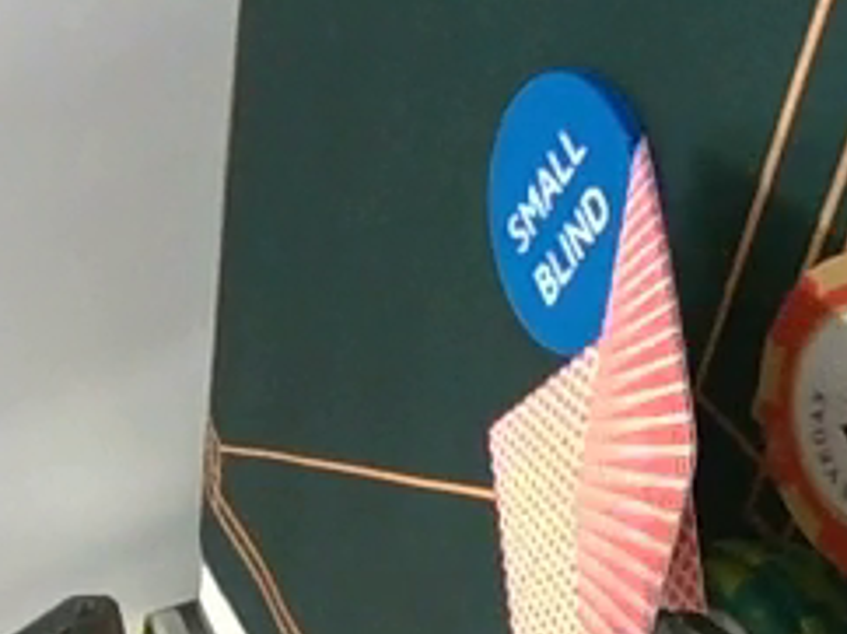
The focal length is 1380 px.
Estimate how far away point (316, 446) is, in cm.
37.5
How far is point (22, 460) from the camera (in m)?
0.496
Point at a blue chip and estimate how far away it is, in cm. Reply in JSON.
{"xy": [568, 134], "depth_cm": 22.9}
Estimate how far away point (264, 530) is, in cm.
42.7
